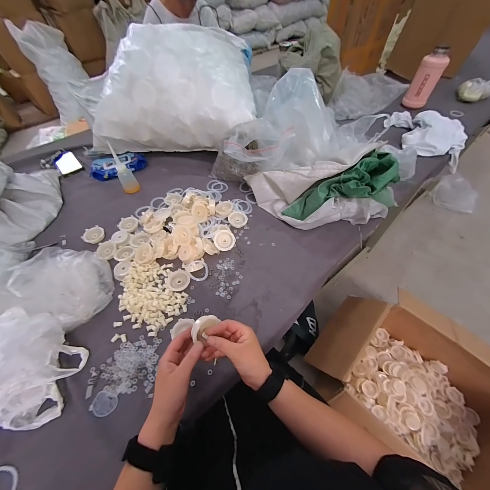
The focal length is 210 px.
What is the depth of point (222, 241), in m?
0.56
